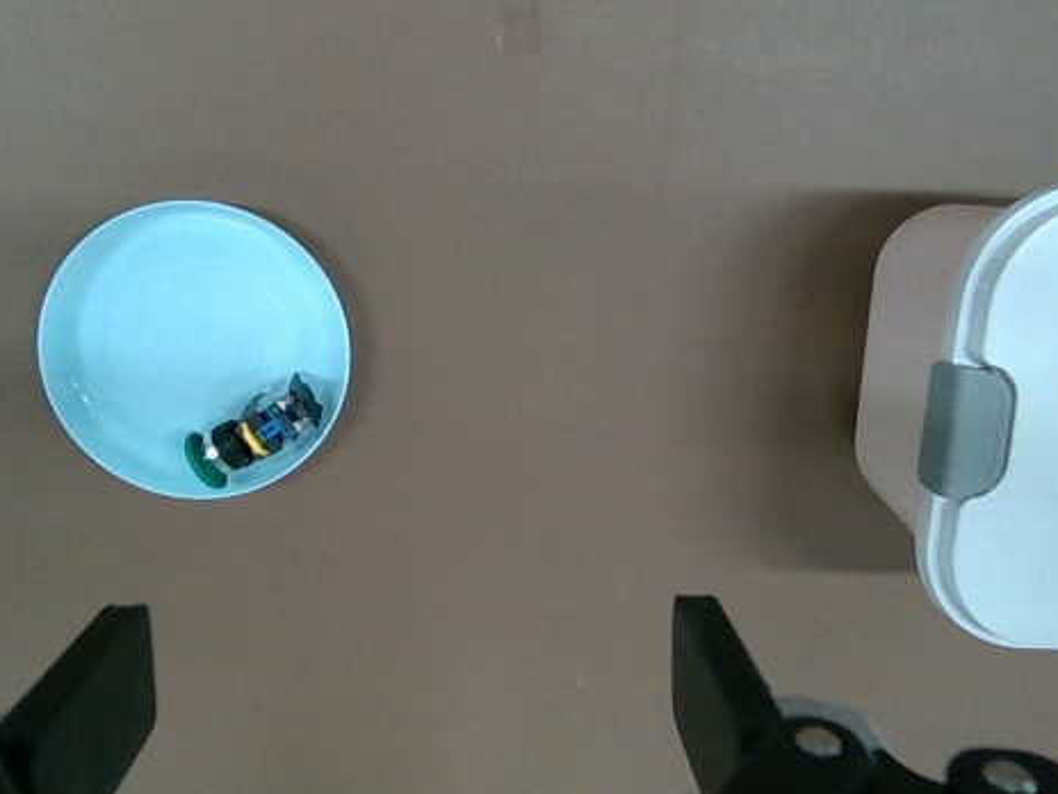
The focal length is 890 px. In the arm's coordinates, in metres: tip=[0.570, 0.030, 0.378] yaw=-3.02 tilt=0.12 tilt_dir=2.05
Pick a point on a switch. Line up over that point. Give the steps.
Switch: at (261, 432)
Spot straight below the gripper: (432, 263)
Error right in the picture ≈ -0.101 m
Error up in the picture ≈ -0.091 m
Picture right, in the arm's axes = (cos(yaw), sin(yaw)) = (cos(-3.02), sin(-3.02)) = (-0.993, -0.121)
Picture up, in the arm's axes = (-sin(yaw), cos(yaw)) = (0.121, -0.993)
Move = error right × picture right + error up × picture up = -0.101 × (-0.993, -0.121) + (-0.091) × (0.121, -0.993) = (0.089, 0.103) m
New position = tip + move = (0.570, 0.030) + (0.089, 0.103) = (0.659, 0.133) m
Length of the move = √(0.089² + 0.103²) = 0.136 m
Lined up already (within 0.02 m)? 0.136 ≥ 0.02, so no
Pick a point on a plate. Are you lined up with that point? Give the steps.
Plate: at (149, 320)
Spot straight below the gripper: (432, 263)
Error right in the picture ≈ -0.172 m
Error up in the picture ≈ -0.031 m
Picture right, in the arm's axes = (cos(yaw), sin(yaw)) = (cos(-3.02), sin(-3.02)) = (-0.993, -0.121)
Picture up, in the arm's axes = (-sin(yaw), cos(yaw)) = (0.121, -0.993)
Move = error right × picture right + error up × picture up = -0.172 × (-0.993, -0.121) + (-0.031) × (0.121, -0.993) = (0.167, 0.052) m
New position = tip + move = (0.570, 0.030) + (0.167, 0.052) = (0.737, 0.082) m
Length of the move = √(0.167² + 0.052²) = 0.175 m
Lined up (within 0.02 m)? 0.175 ≥ 0.02, so no
